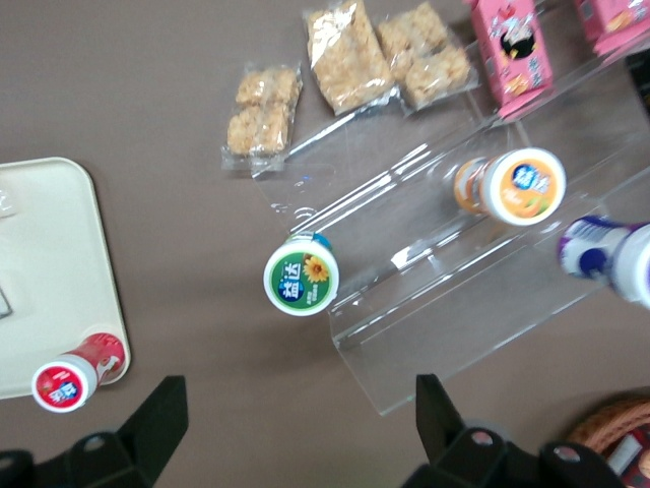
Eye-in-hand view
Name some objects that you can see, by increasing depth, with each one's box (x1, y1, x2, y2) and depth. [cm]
purple labeled bottle: [558, 216, 650, 308]; 26.7 cm
pink snack package: [465, 0, 552, 117]; 36.2 cm
red bottle white cap: [31, 354, 98, 413]; 38.4 cm
brown wicker basket: [568, 398, 650, 454]; 43.6 cm
white tray: [0, 158, 130, 399]; 45.1 cm

